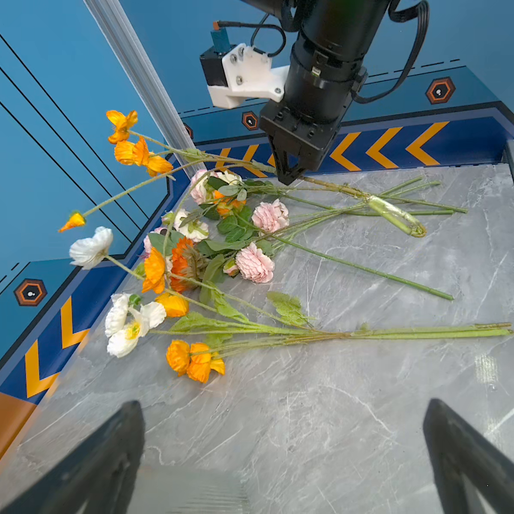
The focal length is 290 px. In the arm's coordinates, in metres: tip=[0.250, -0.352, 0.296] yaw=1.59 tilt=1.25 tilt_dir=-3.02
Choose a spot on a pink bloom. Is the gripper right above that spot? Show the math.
Pink bloom: pixel (256, 266)
Where the gripper would land: (362, 505)
Offset right in the picture: about -0.112 m
Offset up in the picture: about 0.282 m
Picture right, in the arm's axes = (cos(yaw), sin(yaw)) = (cos(1.59), sin(1.59)) = (-0.019, 1.000)
Picture up, in the arm's axes = (-sin(yaw), cos(yaw)) = (-1.000, -0.019)
Move = offset right * picture right + offset up * picture up = -0.112 * (-0.019, 1.000) + 0.282 * (-1.000, -0.019) = (-0.280, -0.117) m
New position = tip + move = (0.250, -0.352) + (-0.280, -0.117) = (-0.030, -0.469) m
Length of the move = sqrt((-0.280)^2 + (-0.117)^2) = 0.303 m
Lined up (within 0.02 m)? 0.303 >= 0.02, so no
